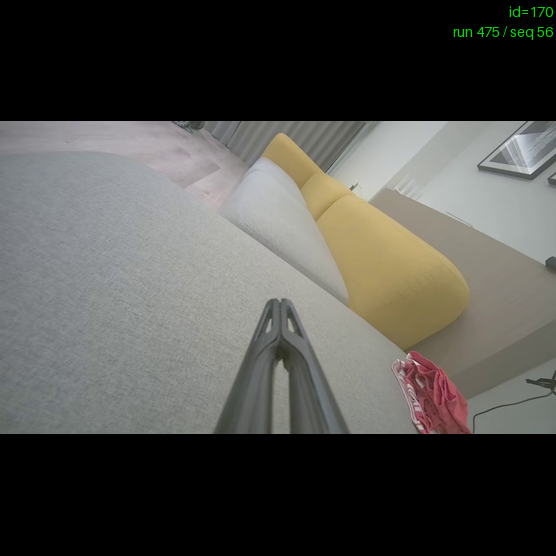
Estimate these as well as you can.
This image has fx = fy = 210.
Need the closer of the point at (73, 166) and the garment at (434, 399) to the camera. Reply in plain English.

Between the point at (73, 166) and the garment at (434, 399), the one closer to the camera is the point at (73, 166).

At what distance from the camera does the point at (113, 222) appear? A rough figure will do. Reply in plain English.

The estimated depth of the point at (113, 222) from the camera is 236 mm.

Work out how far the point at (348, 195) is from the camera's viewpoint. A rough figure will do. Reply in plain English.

Along the camera's viewing axis, the point at (348, 195) is 1601 mm out.

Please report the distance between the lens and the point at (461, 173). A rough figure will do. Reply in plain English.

The distance between the lens and the point at (461, 173) is 1539 mm.

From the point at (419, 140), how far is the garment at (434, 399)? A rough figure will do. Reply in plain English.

The distance of the point at (419, 140) from the garment at (434, 399) is about 2170 mm.

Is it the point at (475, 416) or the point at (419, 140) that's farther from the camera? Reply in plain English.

Of the point at (475, 416) and the point at (419, 140), the camera is farther from the point at (419, 140).

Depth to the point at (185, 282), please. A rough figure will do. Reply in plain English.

The distance from the camera to the point at (185, 282) is 244 mm.

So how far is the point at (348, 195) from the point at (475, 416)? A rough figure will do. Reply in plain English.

Between the point at (348, 195) and the point at (475, 416), the distance is 1472 mm.

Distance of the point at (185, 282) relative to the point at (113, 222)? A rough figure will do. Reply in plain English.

Going straight from the point at (113, 222) to the point at (185, 282) covers 106 mm.

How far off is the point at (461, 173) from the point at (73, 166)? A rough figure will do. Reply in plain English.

As the crow flies, the point at (73, 166) to the point at (461, 173) is 2200 mm.

